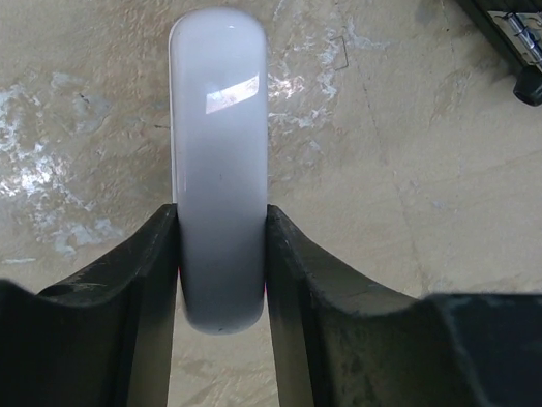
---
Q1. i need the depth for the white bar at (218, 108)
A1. Somewhere near 117 mm.

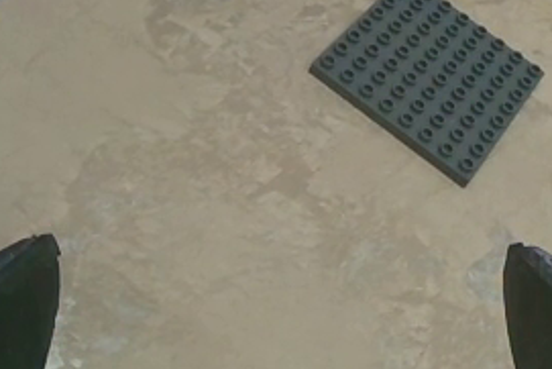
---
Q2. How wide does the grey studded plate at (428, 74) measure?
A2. About 129 mm.

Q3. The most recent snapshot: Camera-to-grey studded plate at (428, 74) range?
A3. The grey studded plate at (428, 74) sits about 547 mm away.

